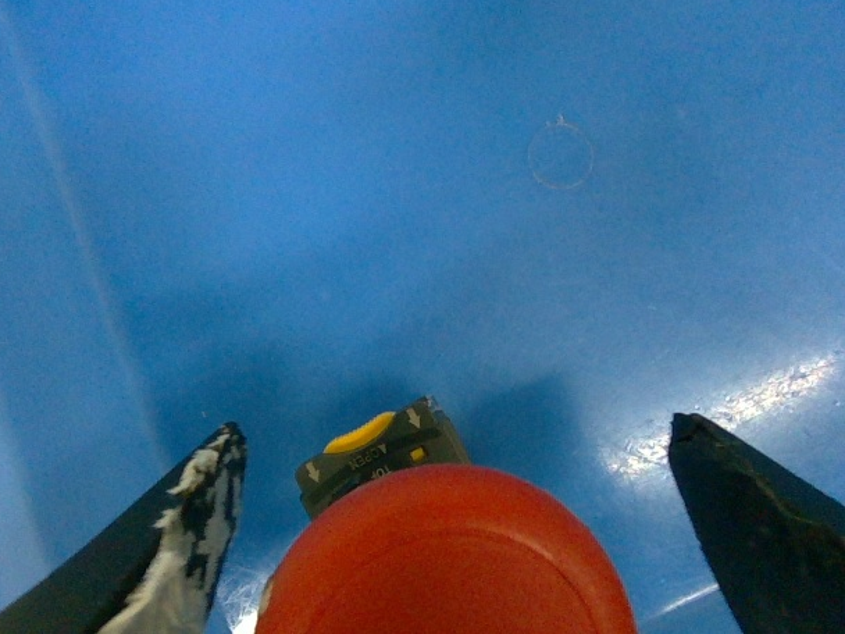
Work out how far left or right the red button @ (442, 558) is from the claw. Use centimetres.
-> 0.6 centimeters to the left
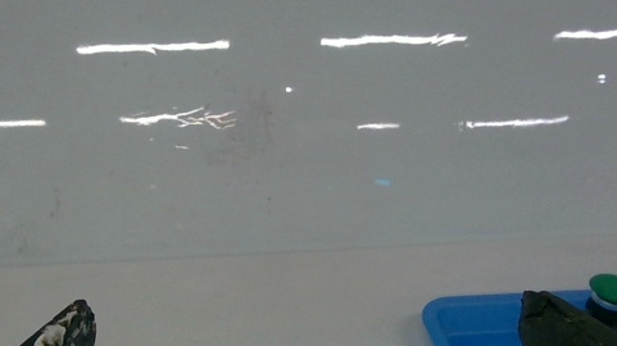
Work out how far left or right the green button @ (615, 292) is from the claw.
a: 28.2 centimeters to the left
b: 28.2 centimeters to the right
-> b
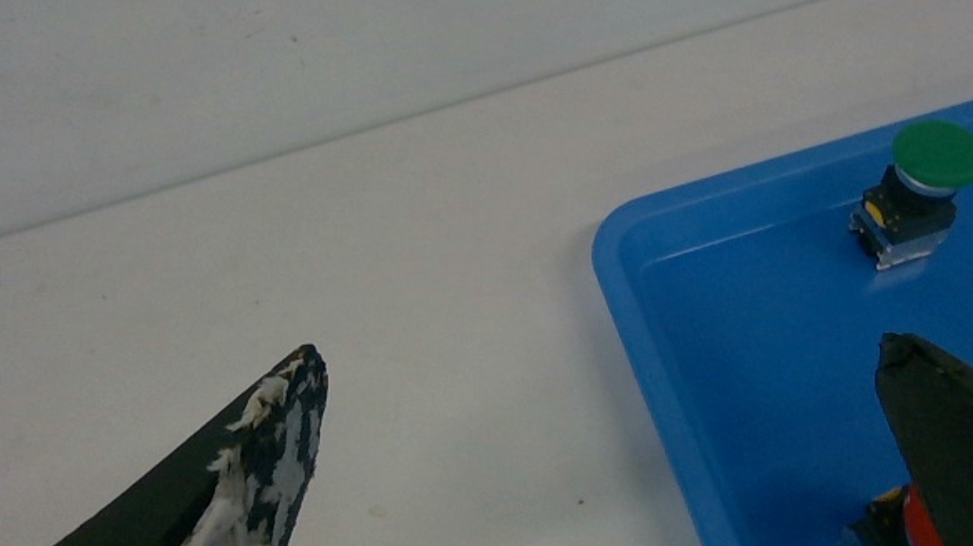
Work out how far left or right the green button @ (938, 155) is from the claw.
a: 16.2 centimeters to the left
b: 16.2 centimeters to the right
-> b
